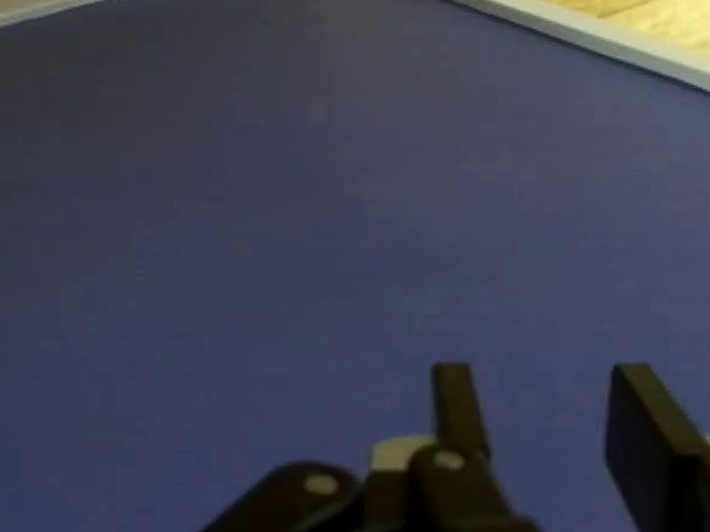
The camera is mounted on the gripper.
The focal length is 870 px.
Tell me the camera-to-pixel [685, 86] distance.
74.0 cm
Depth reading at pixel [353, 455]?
41.5 cm
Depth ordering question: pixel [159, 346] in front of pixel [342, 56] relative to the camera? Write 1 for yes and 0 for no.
1
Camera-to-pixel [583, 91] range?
75.0 cm
